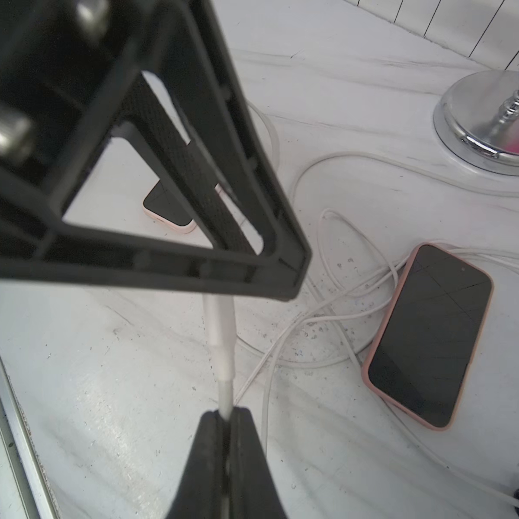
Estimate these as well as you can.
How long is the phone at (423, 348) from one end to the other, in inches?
5.9 in.

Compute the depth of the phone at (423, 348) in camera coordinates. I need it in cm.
25.5 cm.

